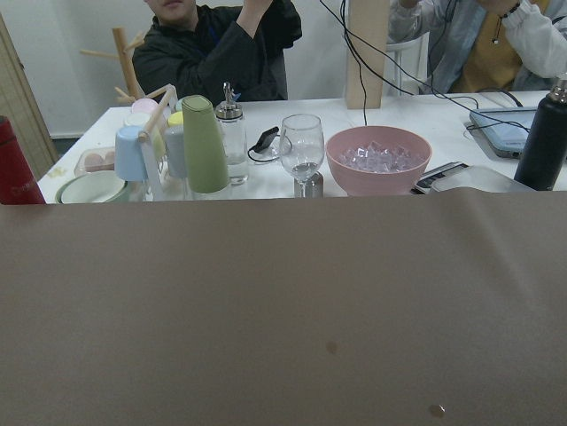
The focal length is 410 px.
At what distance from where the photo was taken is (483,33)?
1361 millimetres

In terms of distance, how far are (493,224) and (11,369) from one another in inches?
23.75

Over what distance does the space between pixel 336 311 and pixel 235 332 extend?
113mm

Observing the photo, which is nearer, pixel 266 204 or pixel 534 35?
pixel 266 204

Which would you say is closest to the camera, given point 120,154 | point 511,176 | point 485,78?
point 120,154

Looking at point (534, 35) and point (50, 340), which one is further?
point (534, 35)

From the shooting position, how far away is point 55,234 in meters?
0.59

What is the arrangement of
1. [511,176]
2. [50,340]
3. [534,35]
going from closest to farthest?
[50,340], [511,176], [534,35]

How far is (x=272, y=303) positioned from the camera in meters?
0.47

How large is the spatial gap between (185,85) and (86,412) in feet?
3.27

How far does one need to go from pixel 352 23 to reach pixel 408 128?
0.30 m

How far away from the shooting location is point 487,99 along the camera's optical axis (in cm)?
118.5

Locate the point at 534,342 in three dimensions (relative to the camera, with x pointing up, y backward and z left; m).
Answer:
(-0.128, -0.416, -0.254)

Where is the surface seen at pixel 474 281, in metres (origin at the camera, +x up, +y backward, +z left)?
(-0.078, -0.486, -0.225)

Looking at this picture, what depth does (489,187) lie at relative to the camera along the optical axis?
757 millimetres

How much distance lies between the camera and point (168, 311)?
0.47 metres

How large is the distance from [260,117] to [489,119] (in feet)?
1.94

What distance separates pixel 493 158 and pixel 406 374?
68.7cm

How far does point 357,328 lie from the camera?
1.445 feet

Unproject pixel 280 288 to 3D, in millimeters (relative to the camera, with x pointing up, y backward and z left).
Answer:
(-87, -491, 4)

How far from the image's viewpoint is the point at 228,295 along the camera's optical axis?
1.598ft

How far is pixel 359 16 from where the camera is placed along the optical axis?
1034 millimetres
